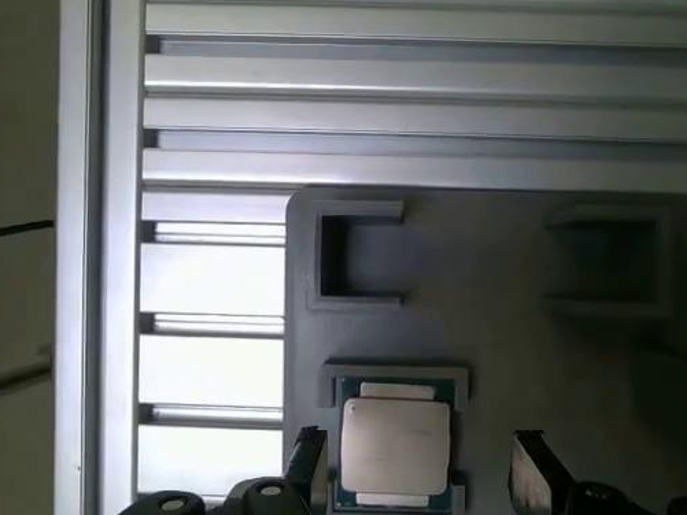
> Who's farther from the camera here, the spot at 215,195 or the spot at 2,300?
The spot at 2,300
> How far is the cpu seen at 396,443 from where the picture was taken? A rough figure will do.
Approximately 0.21 metres
> How far does the camera sit from the spot at 214,121? A rough figure will do.
Approximately 0.24 metres
> how far apart the cpu seen at 396,443 and the spot at 215,195
A rough figure will do.
Approximately 0.13 metres
